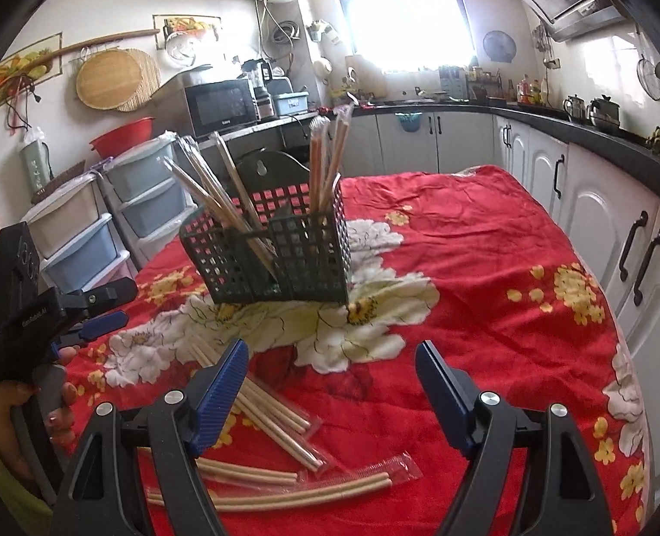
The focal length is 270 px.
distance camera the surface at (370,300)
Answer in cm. 25.8 centimetres
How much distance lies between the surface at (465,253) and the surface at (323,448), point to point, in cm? 26.5 centimetres
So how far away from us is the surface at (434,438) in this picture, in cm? 14.4 centimetres
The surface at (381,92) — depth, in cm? 191.6 centimetres
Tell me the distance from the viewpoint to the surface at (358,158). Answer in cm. 188.8 centimetres
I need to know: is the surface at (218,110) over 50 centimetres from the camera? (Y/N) Y
